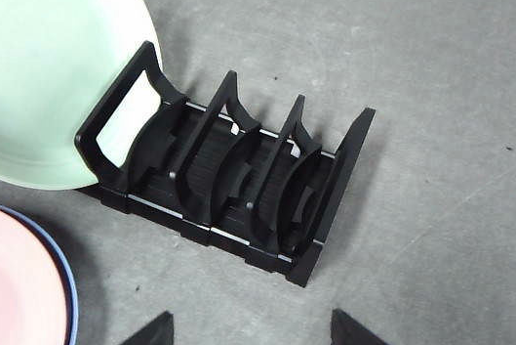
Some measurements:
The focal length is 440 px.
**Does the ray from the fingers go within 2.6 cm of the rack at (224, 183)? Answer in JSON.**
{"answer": false}

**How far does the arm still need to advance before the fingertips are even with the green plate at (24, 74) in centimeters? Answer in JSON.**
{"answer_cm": 23.4}

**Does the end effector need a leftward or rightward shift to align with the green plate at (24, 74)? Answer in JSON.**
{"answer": "left"}

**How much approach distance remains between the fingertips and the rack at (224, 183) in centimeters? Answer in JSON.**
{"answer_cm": 23.7}

